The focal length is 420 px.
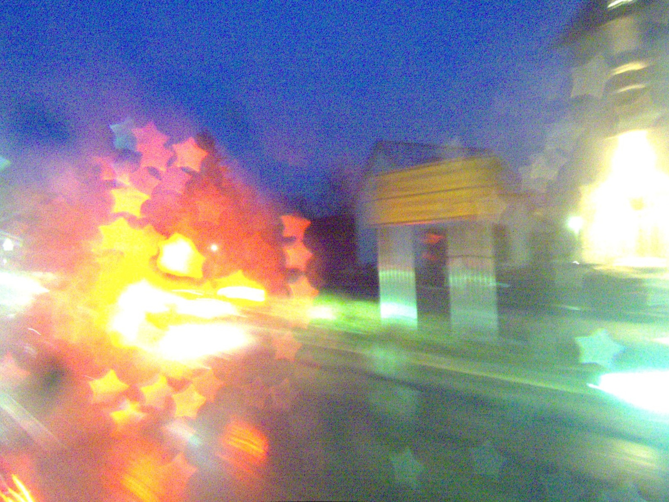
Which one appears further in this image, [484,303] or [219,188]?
[219,188]

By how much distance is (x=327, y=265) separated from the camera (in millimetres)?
32011

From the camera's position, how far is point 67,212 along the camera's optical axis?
5939cm

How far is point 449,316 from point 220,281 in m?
3.68

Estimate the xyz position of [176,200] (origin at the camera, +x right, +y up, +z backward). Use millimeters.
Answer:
(-24561, 7639, -63876)

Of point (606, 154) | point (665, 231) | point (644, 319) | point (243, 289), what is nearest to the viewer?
point (243, 289)

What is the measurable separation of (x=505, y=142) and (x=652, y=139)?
10789mm

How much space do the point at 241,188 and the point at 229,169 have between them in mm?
9855

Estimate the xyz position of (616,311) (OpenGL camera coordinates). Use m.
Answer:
(7.16, -1.48, -10.90)

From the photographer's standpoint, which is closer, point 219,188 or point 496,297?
point 496,297

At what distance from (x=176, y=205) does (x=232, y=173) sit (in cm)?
989

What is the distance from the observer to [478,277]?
20.2 ft

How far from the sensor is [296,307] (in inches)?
327

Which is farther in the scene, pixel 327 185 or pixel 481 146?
pixel 327 185

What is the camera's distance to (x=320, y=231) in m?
32.8

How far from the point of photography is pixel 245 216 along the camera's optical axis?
6463 centimetres

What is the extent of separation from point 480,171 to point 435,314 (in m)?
2.21

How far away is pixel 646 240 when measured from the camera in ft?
45.5

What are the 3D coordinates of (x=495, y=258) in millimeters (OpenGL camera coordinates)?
(2262, -100, -5968)

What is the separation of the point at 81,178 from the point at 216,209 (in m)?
66.2

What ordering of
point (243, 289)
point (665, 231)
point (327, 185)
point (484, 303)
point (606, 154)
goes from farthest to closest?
point (327, 185) > point (606, 154) > point (665, 231) > point (484, 303) > point (243, 289)

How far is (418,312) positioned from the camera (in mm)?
6632

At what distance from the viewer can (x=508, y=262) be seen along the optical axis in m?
5.90
